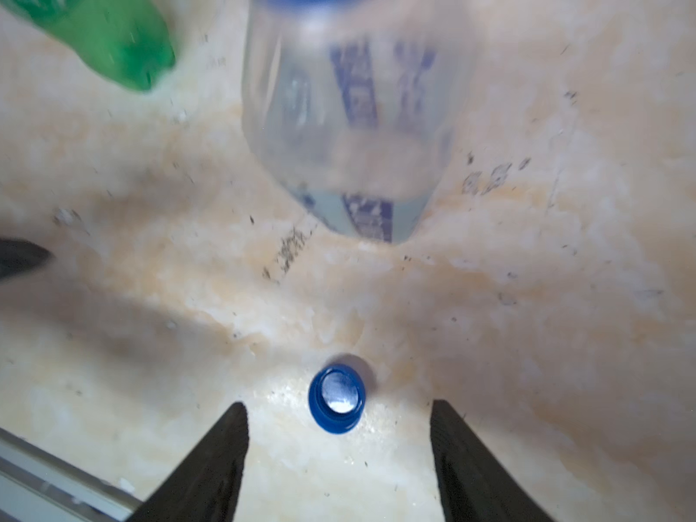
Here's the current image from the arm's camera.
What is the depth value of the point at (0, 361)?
Roughly 21.7 cm.
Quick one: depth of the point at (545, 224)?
Roughly 16.8 cm.
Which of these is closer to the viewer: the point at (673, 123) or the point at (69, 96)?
The point at (673, 123).
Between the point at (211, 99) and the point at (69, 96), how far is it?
Roughly 13.3 cm.
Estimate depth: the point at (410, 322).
Roughly 17.4 cm.
